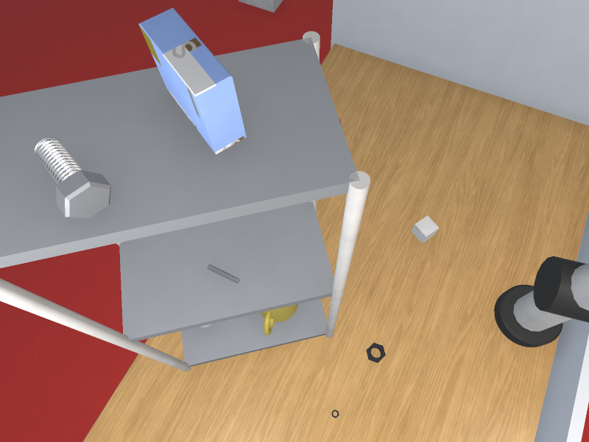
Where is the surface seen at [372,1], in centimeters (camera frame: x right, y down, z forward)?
(19.4, -54.3, 102.8)

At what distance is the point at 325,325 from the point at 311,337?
36mm

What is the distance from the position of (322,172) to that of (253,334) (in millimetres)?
599

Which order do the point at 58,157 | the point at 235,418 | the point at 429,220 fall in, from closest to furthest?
the point at 58,157, the point at 235,418, the point at 429,220

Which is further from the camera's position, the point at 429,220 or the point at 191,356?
the point at 429,220

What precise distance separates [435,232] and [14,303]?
0.79m

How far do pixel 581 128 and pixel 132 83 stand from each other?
43.26 inches

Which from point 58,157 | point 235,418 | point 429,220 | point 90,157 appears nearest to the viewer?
point 58,157

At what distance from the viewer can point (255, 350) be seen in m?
0.82

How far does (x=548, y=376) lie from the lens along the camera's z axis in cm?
79.5

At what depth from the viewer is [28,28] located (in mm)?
2180

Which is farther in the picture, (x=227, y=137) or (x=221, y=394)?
(x=221, y=394)

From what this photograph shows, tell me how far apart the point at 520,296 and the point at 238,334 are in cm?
56.6

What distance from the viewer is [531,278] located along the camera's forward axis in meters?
0.88

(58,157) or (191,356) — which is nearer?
(58,157)

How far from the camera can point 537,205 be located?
0.95 metres

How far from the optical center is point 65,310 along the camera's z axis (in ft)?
1.34

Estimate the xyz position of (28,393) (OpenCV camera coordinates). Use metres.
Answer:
(-0.896, 0.579, 1.400)

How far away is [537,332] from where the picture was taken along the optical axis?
2.614 feet

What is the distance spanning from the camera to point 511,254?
35.54 inches

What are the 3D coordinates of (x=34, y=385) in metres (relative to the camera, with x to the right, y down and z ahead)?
(-0.879, 0.558, 1.410)

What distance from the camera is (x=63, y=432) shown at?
52.90 inches

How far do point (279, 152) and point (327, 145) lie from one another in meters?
0.04
